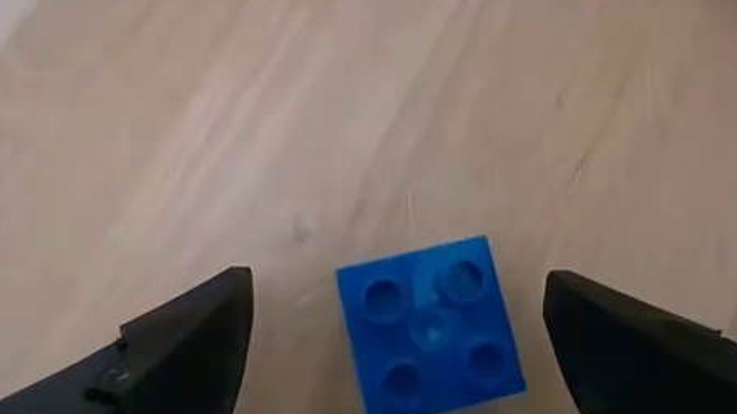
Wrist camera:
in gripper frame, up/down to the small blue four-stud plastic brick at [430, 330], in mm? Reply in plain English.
In the eye-in-hand camera, the up/down gap between the gripper's aim and the small blue four-stud plastic brick at [430, 330] is 5 mm down.
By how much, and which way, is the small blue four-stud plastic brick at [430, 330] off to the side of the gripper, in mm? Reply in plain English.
Centering the tool tip on the small blue four-stud plastic brick at [430, 330] calls for a sideways translation of 7 mm right.
